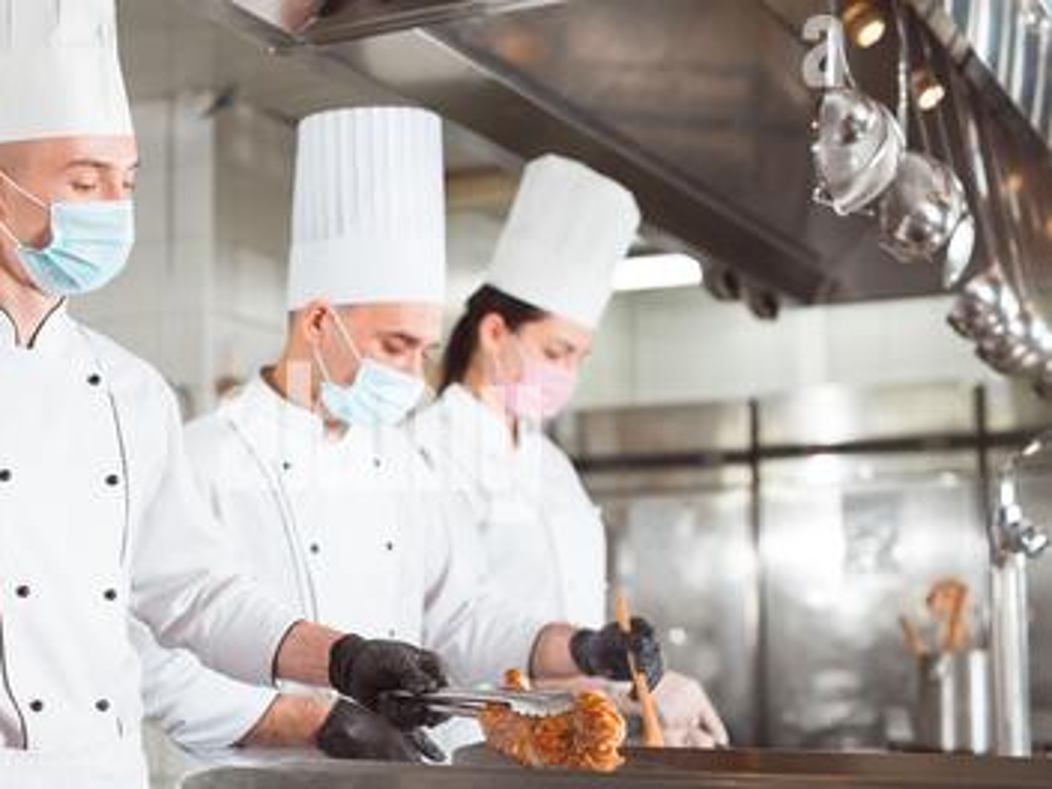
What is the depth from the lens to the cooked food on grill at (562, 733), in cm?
153.2
